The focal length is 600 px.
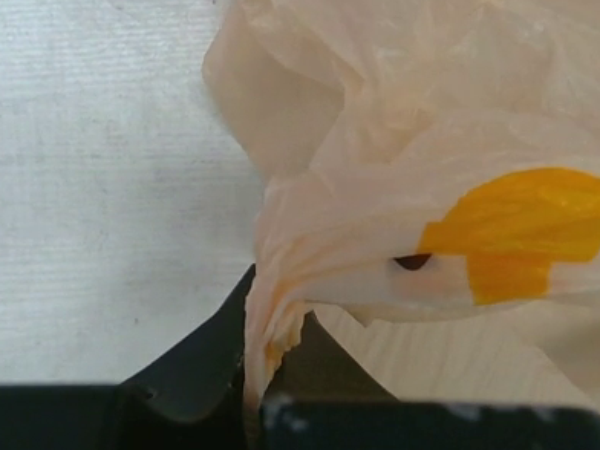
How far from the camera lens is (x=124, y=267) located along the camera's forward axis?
10.80 inches

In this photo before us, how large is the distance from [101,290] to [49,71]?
9.9 cm

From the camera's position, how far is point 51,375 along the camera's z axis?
0.278m

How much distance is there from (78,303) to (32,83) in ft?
0.326

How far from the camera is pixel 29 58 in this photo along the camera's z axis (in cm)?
25.2

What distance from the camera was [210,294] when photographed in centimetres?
28.3

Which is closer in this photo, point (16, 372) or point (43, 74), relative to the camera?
point (43, 74)

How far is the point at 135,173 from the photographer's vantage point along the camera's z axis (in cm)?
26.8

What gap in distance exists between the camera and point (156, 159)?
0.268 m

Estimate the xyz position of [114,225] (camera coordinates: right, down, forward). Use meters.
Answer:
(-0.084, 0.000, 0.270)

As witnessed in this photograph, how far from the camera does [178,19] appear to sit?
25.9cm

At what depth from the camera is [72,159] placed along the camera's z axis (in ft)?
0.859

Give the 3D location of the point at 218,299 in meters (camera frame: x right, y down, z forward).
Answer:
(-0.039, 0.035, 0.284)

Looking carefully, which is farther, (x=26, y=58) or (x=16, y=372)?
(x=16, y=372)

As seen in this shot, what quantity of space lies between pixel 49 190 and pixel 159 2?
9.5 centimetres

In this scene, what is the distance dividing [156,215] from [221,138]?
45 mm

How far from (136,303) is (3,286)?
2.31 inches

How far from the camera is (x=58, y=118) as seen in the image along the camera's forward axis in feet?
0.846

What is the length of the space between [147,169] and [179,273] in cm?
5.0

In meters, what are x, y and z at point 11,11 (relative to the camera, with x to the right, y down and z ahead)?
(-0.121, -0.089, 0.247)
